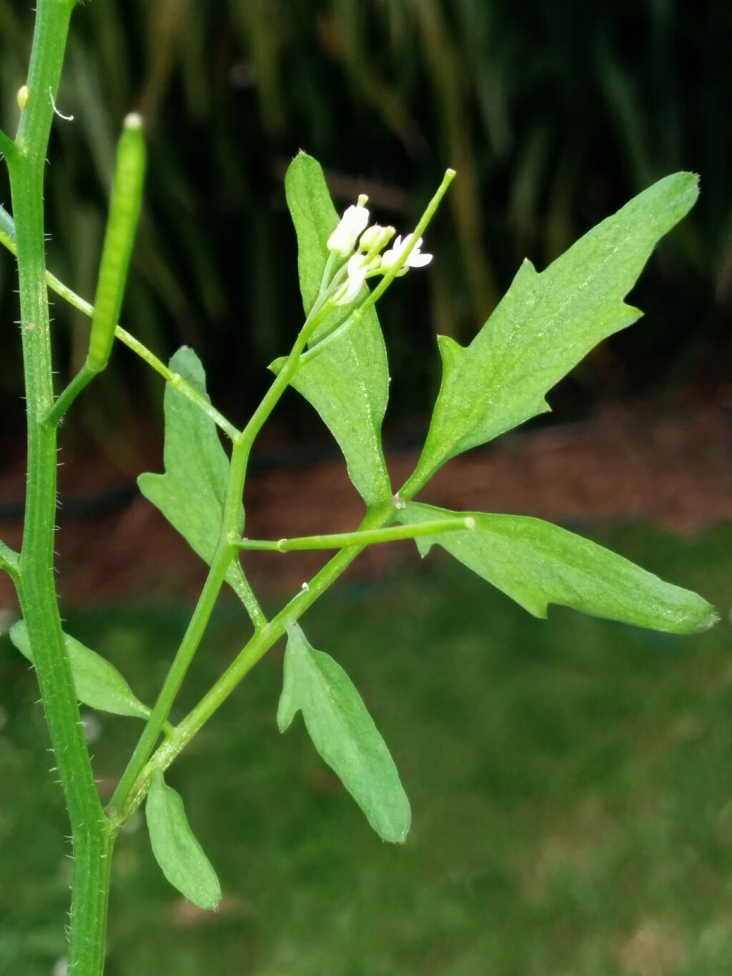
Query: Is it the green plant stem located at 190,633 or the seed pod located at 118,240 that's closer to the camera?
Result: Should be the seed pod.
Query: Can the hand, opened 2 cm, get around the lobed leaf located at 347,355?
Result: Yep
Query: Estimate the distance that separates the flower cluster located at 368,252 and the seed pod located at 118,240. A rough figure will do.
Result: About 2 cm apart.
